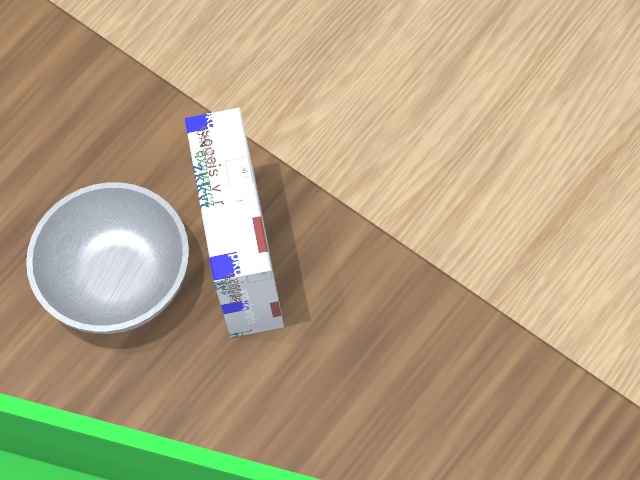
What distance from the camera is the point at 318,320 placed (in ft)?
2.730

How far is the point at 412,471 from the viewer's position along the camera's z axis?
797 millimetres

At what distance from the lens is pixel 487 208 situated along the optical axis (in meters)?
1.553

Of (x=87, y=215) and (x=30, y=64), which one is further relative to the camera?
(x=30, y=64)

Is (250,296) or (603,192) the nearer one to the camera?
(250,296)

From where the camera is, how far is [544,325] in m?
1.501

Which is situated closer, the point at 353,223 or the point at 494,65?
the point at 353,223

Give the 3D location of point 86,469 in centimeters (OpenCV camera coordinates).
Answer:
(-11.1, 10.9, 79.5)

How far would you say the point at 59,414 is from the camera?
2.428 ft

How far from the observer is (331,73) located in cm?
162.4

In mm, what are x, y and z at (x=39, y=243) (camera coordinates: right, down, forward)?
(-139, 2, 834)

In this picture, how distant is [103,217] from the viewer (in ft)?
2.795

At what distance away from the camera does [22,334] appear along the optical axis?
0.839 metres

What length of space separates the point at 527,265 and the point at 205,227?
0.787 m

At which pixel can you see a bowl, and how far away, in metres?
[108,258], 0.849 metres

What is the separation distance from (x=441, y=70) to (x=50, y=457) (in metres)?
0.900

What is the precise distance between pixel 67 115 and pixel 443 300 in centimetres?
22.5
